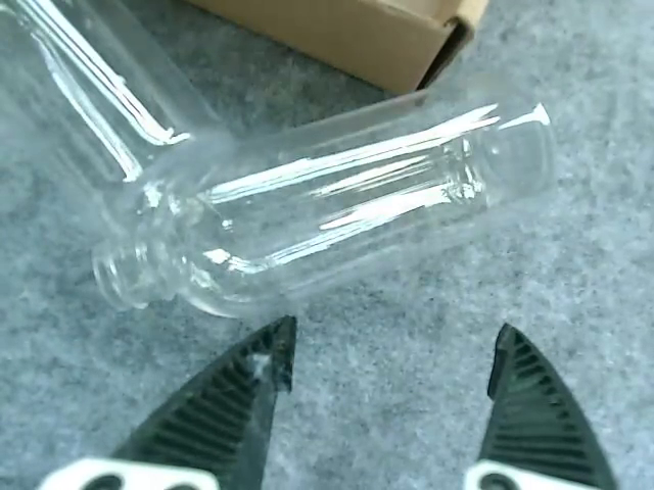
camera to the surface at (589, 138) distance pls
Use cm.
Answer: 15.0 centimetres.
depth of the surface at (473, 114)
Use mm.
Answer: 147 millimetres.
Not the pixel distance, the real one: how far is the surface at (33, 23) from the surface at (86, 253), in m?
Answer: 0.072 metres.
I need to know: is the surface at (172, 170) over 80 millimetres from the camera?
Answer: Yes.
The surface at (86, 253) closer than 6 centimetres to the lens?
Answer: No.
